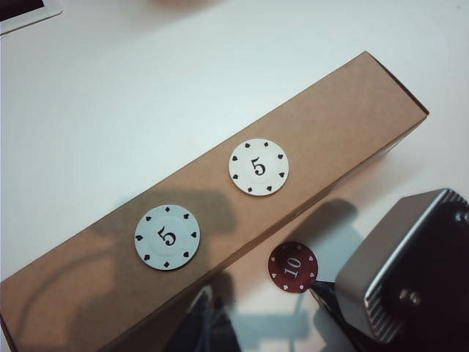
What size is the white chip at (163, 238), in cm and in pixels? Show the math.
Actual size ≈ 3.8 cm
Opposite edges: (137, 252), (196, 222)
Size in the image = √((196 - 137)² + (252 - 222)²) = 66 px
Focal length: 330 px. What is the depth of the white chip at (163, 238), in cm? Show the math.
Depth = focal length · actual size / size in the image = 330 · 3.8 / 66 = 19.0 cm
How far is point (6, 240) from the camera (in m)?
0.262
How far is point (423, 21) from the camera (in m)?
0.333
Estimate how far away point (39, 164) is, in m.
0.280
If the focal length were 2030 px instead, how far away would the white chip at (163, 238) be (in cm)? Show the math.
Depth = focal length · actual size / size in the image = 2030 · 3.8 / 66 = 116.9 cm
